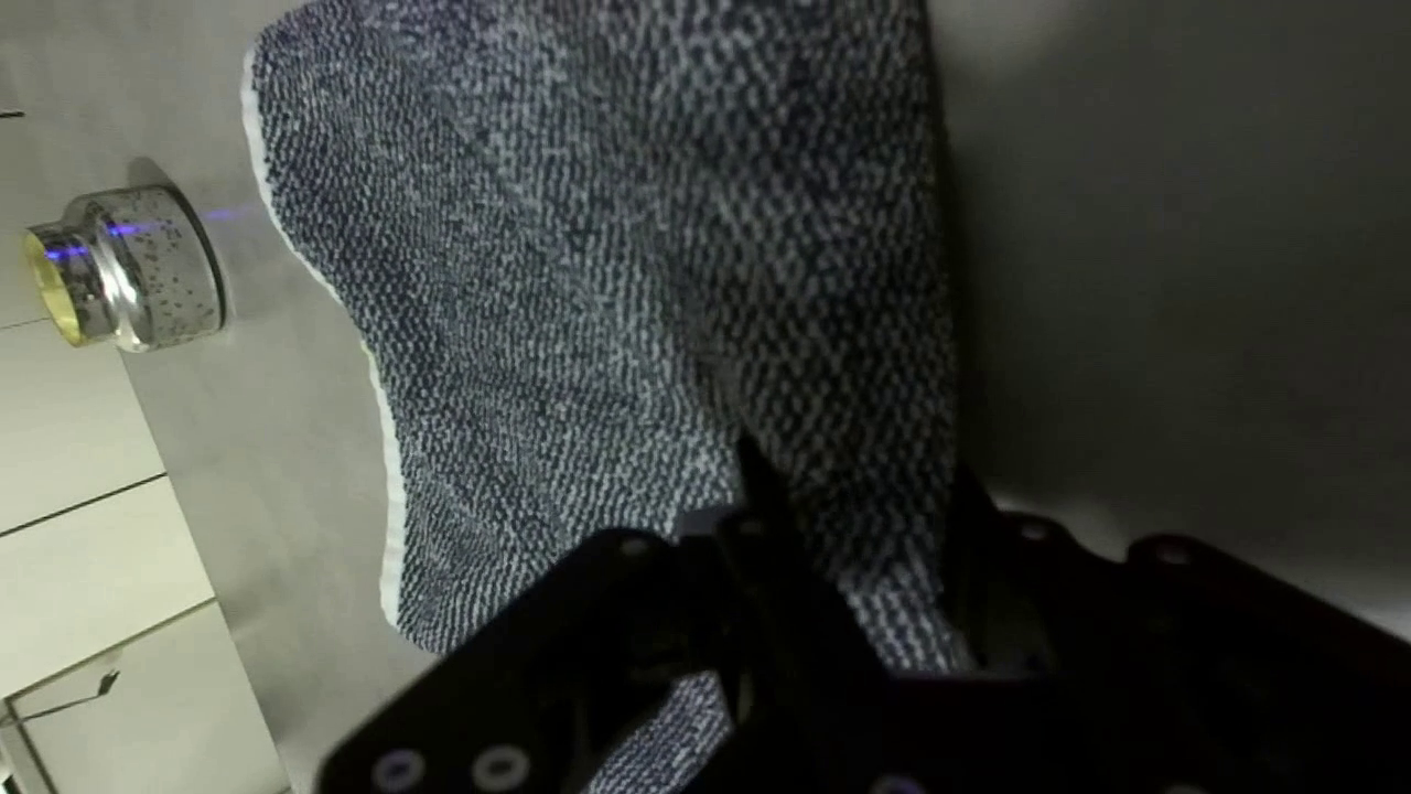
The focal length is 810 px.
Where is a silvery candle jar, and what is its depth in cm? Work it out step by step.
Position in the image: (165, 265)
Edges: (96, 191), (155, 348)
Span in pixels = sqrt((155 - 96)**2 + (348 - 191)**2) = 168 px
Physical span ~ 7.8 cm
Depth = focal length * physical span / span in pixels = 810 * 7.8 / 168 = 37.6 cm
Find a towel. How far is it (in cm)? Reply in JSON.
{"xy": [528, 287], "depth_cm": 20.9}
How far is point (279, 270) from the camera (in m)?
0.36
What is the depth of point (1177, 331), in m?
0.14
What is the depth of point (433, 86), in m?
0.20
